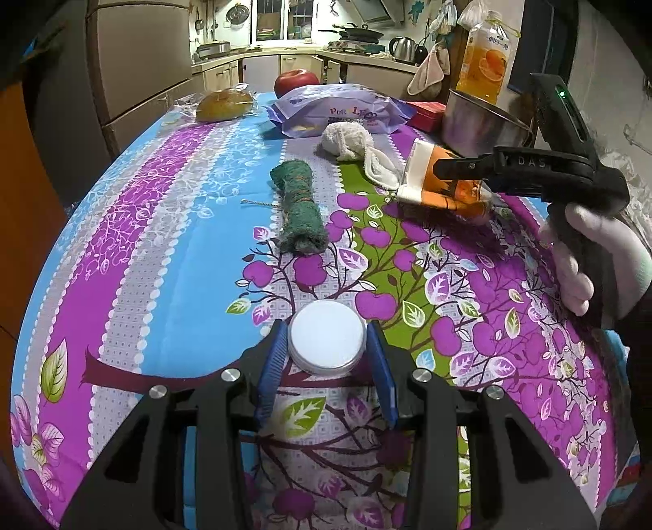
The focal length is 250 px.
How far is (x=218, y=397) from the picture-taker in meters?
0.06

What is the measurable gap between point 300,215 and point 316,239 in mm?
21

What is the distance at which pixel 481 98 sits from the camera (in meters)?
0.32

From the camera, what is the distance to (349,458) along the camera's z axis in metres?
0.09

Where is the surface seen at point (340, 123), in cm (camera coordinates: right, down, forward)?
(1.2, -14.7, 21.8)

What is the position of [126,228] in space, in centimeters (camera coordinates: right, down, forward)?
(-17.5, -3.7, 16.3)

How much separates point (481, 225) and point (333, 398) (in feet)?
0.63

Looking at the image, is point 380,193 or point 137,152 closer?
point 380,193

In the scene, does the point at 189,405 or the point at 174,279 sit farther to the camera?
the point at 174,279

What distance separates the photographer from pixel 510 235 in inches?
7.65

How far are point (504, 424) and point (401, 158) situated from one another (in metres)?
0.27

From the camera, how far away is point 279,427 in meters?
0.10

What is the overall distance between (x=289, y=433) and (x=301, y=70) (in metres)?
0.46

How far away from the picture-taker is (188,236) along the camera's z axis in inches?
6.34

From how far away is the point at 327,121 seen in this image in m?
0.26

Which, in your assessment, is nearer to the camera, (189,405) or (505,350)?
(189,405)

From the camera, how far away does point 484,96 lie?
31.6cm

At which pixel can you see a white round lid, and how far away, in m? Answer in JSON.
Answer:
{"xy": [326, 342], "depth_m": 0.114}
